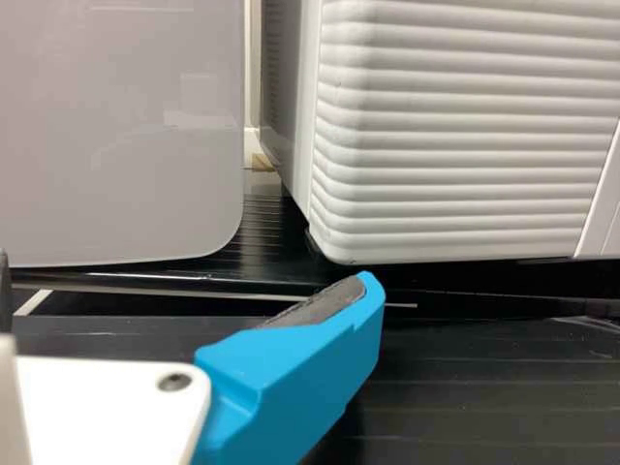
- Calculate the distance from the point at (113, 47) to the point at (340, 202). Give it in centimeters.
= 13.8
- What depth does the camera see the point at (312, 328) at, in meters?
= 0.103
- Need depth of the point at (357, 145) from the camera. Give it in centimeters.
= 21.4
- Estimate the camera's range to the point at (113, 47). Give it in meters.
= 0.220
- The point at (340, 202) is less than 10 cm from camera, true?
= no
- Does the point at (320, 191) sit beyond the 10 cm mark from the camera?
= yes
